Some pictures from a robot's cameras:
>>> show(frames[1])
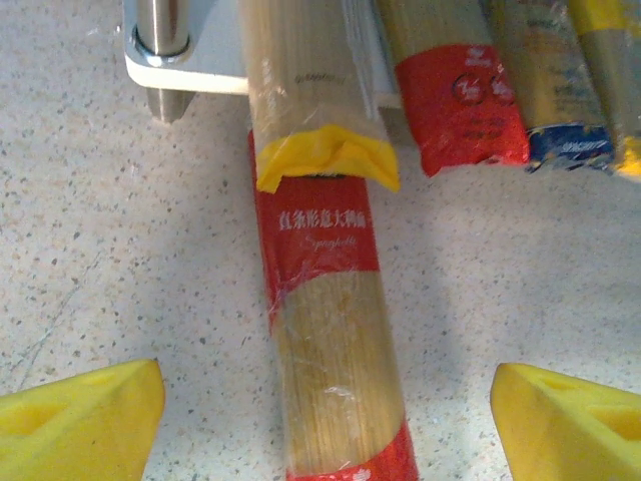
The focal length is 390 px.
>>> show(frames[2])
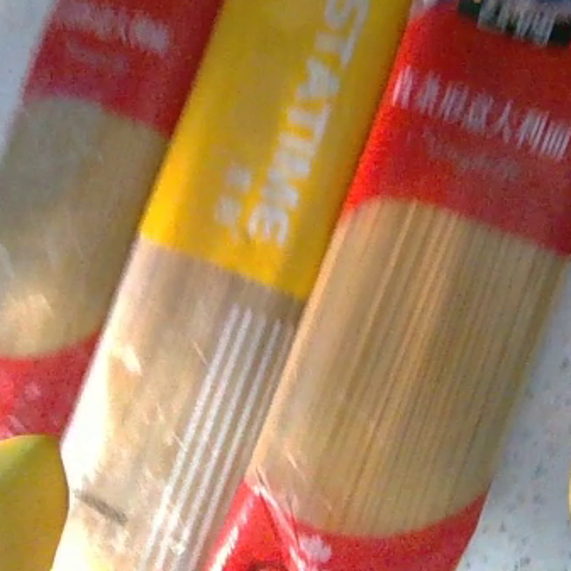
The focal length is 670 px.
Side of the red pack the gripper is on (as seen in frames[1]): left
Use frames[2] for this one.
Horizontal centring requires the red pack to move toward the right.
